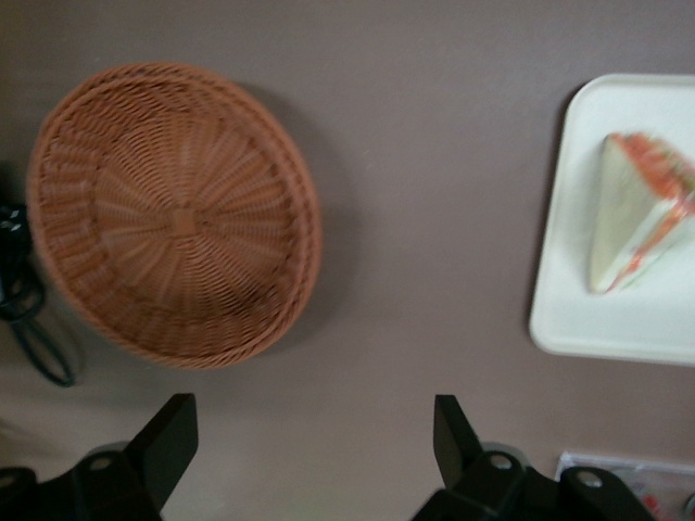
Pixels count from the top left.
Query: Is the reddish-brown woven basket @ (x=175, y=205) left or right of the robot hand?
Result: left
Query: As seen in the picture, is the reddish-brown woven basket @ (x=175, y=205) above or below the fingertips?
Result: above
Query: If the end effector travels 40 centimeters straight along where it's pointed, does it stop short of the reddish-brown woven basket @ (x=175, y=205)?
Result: no
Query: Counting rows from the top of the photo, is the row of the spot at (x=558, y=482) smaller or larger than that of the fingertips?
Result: larger
